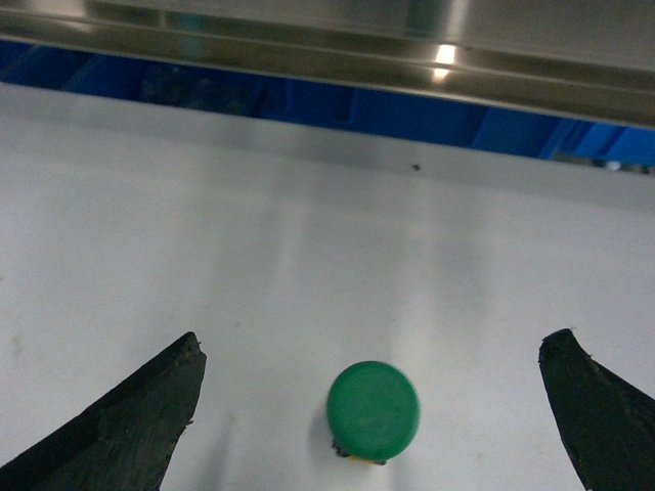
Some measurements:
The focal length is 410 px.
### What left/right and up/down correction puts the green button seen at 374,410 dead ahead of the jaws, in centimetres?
Right: 1 centimeter / down: 6 centimeters

